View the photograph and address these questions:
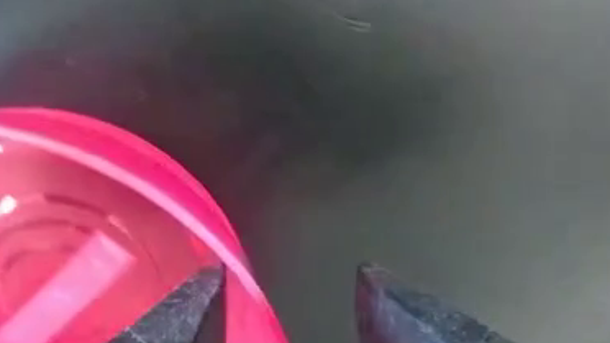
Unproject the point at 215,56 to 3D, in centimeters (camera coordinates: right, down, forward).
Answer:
(-2.1, -2.7, 12.3)

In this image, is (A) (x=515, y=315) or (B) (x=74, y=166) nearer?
(B) (x=74, y=166)

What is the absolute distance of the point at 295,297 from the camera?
15.1 cm

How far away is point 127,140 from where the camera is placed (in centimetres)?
12.4

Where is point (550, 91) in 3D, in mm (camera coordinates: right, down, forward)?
(58, -19, 135)

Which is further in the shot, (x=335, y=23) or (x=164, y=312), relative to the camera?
(x=335, y=23)

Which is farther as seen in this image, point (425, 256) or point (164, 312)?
point (425, 256)

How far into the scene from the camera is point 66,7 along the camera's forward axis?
11.5 centimetres

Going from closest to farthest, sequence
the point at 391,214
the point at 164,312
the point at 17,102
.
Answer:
the point at 164,312
the point at 17,102
the point at 391,214

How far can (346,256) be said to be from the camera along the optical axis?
0.15 m

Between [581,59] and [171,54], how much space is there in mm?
96

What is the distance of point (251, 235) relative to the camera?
5.60 inches

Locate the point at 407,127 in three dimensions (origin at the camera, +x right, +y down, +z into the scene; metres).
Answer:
(0.025, -0.011, 0.135)

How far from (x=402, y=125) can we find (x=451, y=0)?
0.099 ft

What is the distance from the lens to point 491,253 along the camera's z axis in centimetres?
15.2

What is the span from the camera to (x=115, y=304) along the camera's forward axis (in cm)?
13.8

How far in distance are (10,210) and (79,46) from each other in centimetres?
4.6

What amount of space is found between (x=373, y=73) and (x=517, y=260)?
0.07 meters

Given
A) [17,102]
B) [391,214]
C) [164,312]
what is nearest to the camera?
[164,312]

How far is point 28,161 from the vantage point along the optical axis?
12.4 cm

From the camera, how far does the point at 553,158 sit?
0.468 ft

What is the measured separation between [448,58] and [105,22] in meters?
0.08
